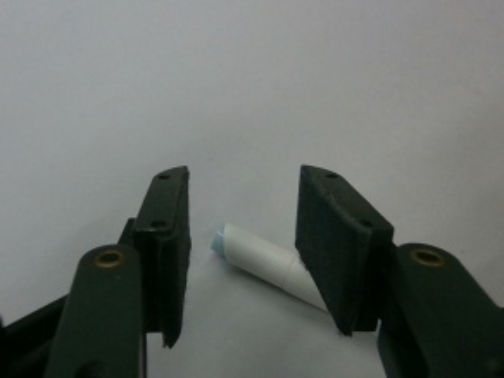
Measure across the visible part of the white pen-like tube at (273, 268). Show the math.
True size ≈ 1.3 cm
Opposite edges: (267, 281), (283, 249)
Size in pixels = √((283 − 267)² + (281 − 249)²) = 36 px
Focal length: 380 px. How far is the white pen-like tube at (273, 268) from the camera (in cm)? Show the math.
Depth = focal length × true size ÷ size in pixels = 380 × 1.3 ÷ 36 = 13.7 cm
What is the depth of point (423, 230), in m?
0.146
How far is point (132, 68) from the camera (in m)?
0.204
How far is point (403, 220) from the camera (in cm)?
14.9
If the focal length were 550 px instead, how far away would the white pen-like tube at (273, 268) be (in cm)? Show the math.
Depth = focal length × true size ÷ size in pixels = 550 × 1.3 ÷ 36 = 19.9 cm
